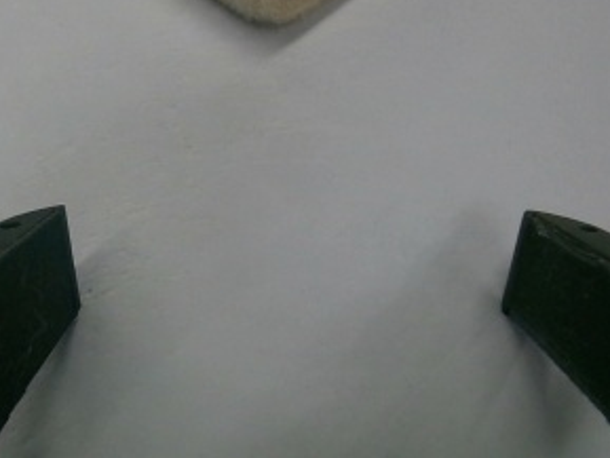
Input: By what amount is point (267,70) deeper than point (501,374)?
(A) 15 millimeters
(B) 54 millimeters
(C) 29 millimeters
Output: C
Input: What's the length of the vector from point (501,374) to point (376,389)?
(A) 45 millimeters
(B) 26 millimeters
Output: B
Input: Judge whether point (300,399) lies more than 60 millimeters away from the camera.
(A) No
(B) Yes
Output: B
Input: Checking: how far is point (376,389) from my camera right now?
(A) 94 millimeters
(B) 193 millimeters
(C) 397 millimeters
(D) 816 millimeters
Output: A
Input: Is it point (448,13) or point (604,454) that's farther from the camera?
(A) point (604,454)
(B) point (448,13)
Output: B
